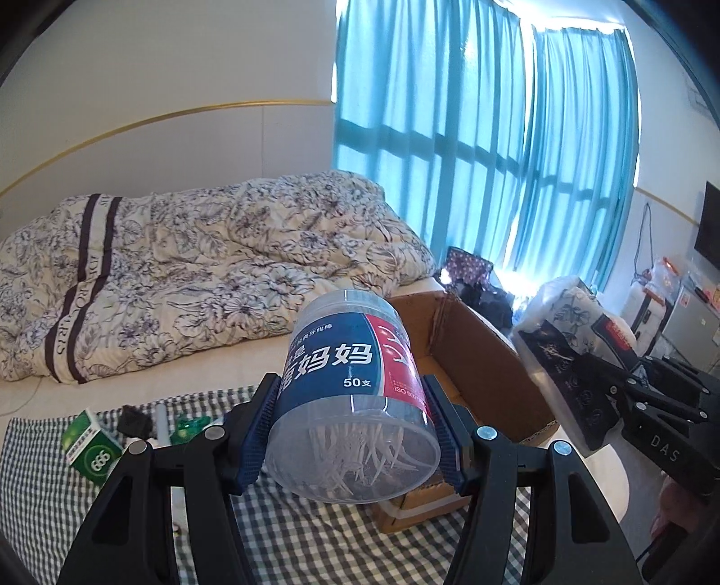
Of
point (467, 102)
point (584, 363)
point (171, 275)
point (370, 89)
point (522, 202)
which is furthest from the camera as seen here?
point (522, 202)

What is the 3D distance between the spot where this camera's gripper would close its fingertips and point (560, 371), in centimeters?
14.1

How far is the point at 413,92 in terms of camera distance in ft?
3.752

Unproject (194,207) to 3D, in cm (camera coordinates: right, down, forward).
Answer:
(-48.2, -31.5, 72.7)

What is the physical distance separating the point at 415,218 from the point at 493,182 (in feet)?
2.460

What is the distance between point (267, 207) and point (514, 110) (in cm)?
195.3

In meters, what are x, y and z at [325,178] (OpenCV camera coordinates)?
(-0.076, -0.414, 0.811)

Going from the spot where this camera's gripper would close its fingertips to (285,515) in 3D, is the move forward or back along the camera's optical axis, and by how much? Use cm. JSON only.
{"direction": "forward", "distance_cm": 14.5}

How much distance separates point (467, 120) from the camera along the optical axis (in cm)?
135.8

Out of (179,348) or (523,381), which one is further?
(179,348)

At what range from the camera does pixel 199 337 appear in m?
0.493

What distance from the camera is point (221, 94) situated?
816 millimetres

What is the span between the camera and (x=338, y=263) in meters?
0.640

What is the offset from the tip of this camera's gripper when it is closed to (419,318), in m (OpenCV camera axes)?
(0.117, -0.019, 0.318)

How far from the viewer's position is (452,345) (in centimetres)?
44.4

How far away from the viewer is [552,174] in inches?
59.21

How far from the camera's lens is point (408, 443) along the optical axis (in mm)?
75

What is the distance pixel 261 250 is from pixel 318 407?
2.209 feet

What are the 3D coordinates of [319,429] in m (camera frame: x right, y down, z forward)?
(-0.008, 0.034, 0.073)

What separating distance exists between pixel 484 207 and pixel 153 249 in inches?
79.84

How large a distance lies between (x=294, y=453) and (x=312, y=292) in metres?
0.511

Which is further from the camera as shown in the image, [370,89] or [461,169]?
[461,169]

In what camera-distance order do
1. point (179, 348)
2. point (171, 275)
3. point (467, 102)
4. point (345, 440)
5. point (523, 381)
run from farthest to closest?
point (467, 102) → point (171, 275) → point (179, 348) → point (523, 381) → point (345, 440)

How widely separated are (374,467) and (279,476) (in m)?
0.034

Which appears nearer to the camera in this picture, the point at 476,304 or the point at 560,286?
the point at 560,286

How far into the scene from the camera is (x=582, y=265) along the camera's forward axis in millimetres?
1469

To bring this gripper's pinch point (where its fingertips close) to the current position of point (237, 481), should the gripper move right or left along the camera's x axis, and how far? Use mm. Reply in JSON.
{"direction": "left", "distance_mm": 30}
